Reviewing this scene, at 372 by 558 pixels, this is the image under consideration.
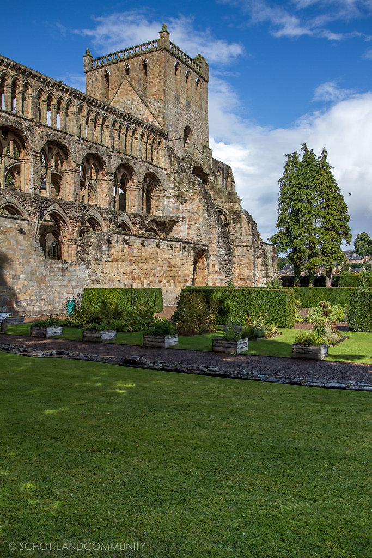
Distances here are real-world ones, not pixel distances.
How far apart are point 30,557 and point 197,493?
1.18 meters

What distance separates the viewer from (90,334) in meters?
11.8

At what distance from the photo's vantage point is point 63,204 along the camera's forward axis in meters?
24.3

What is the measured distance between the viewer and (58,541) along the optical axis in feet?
8.43

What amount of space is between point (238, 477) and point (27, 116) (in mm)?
26747

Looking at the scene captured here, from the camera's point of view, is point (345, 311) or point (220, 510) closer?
point (220, 510)

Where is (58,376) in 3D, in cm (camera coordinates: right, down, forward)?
(-203, 155, 688)

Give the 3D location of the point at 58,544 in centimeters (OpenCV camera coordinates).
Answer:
(-75, 156, 255)

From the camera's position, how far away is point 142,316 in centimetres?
1473

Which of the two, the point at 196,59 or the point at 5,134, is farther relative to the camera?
the point at 196,59

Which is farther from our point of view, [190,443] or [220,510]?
[190,443]

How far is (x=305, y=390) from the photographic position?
21.2ft

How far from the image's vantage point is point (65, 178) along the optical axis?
28625mm

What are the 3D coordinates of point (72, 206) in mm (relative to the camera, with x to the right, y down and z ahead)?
(-6442, -4104, 24625)

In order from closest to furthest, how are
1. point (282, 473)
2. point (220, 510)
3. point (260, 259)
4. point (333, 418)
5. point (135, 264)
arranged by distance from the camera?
point (220, 510), point (282, 473), point (333, 418), point (135, 264), point (260, 259)

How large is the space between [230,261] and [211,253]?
1442 mm

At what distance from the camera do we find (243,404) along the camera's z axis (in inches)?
217

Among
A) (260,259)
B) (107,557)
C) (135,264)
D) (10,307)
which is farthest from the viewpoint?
(260,259)

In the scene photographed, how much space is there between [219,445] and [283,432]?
0.78 meters

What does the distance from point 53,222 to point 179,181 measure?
10543 millimetres

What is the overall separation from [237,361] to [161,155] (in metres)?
30.2

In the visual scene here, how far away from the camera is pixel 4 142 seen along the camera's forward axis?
84.0 ft

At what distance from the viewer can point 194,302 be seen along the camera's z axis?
47.7 ft
